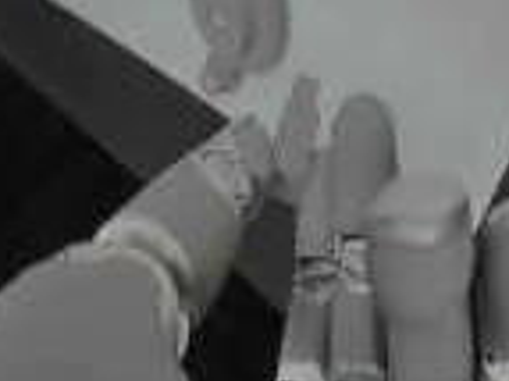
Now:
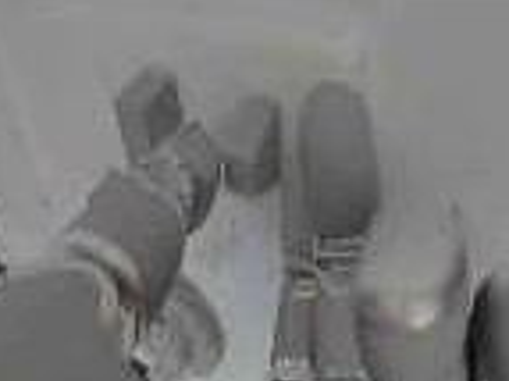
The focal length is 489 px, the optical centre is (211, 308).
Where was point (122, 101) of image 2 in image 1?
out of view
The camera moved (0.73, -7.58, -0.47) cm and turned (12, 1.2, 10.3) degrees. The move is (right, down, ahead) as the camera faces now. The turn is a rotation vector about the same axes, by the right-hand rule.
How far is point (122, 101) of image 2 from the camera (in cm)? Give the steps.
In image 1: out of view, so can't triangulate
Depth ≈ 12.8 cm
